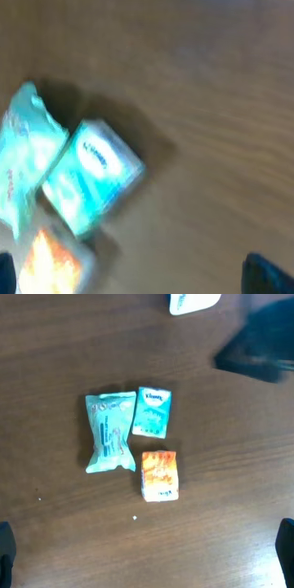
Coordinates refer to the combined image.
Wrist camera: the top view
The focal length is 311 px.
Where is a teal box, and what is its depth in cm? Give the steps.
Pixel: (92, 177)
Opposite edges: (56, 210), (120, 139)
Size in pixels = sqrt((120 - 56)^2 + (210 - 139)^2) = 96 px
Physical size ≈ 7.8 cm
Distance = focal length * physical size / size in pixels = 311 * 7.8 / 96 = 25.3 cm
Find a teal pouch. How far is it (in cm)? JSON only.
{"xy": [16, 162], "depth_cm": 25.6}
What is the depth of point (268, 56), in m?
0.19
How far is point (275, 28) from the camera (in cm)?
18.8
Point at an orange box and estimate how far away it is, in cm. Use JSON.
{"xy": [53, 266], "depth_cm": 26.1}
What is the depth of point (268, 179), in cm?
19.6
